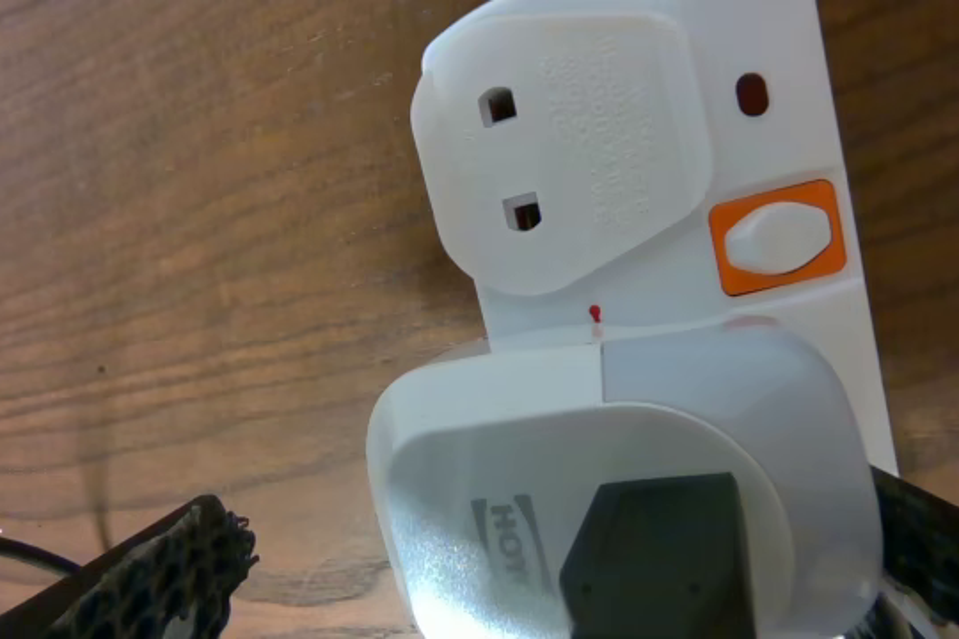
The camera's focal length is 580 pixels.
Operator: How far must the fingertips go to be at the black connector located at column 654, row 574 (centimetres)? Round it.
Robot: 5
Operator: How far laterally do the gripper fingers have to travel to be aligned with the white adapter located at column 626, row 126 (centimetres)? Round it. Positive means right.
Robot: +2
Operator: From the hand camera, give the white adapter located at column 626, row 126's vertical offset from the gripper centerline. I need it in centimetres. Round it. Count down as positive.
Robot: -6
